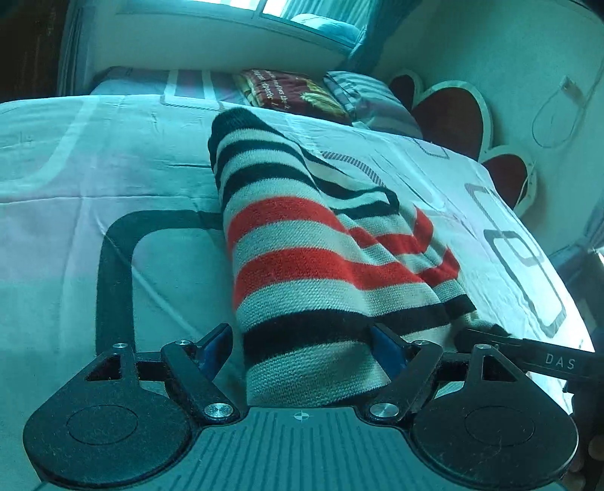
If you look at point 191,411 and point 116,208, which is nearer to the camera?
point 191,411

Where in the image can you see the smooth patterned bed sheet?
[94, 181]

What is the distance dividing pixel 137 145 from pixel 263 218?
225 mm

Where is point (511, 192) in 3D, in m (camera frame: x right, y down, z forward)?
(1.103, -0.363, 1.164)

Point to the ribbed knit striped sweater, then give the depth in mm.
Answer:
[321,264], 140 mm

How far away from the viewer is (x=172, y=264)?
0.619ft

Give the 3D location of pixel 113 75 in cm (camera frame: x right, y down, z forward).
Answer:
(-103.5, -101.2, 102.1)

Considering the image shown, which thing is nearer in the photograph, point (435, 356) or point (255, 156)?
point (435, 356)

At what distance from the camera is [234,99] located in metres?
1.221

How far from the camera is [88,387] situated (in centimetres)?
5.7

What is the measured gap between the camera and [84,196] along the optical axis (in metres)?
0.190

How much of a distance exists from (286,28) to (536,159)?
5.610ft

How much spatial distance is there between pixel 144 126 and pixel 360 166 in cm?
32.2

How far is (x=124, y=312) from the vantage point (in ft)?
0.494

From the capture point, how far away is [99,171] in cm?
21.6

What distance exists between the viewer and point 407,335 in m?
0.160

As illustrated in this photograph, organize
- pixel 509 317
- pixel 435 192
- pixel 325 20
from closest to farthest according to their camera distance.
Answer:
pixel 509 317
pixel 435 192
pixel 325 20

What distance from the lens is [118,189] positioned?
0.211 metres

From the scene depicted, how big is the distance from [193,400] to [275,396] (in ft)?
0.161
